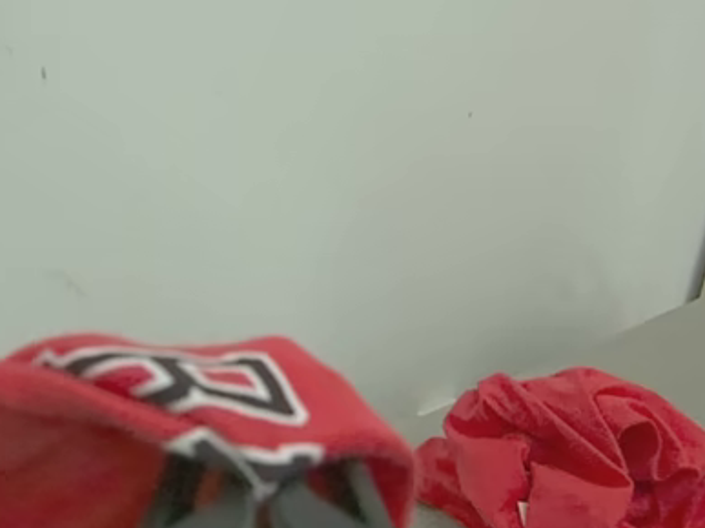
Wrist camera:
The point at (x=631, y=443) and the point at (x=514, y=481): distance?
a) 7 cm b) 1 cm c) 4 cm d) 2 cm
a) 7 cm
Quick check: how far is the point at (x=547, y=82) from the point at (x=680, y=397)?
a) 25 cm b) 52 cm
b) 52 cm
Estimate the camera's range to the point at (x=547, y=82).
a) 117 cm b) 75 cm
a) 117 cm
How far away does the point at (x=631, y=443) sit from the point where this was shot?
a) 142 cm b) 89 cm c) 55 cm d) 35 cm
c) 55 cm
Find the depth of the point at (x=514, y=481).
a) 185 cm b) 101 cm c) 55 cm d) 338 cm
c) 55 cm
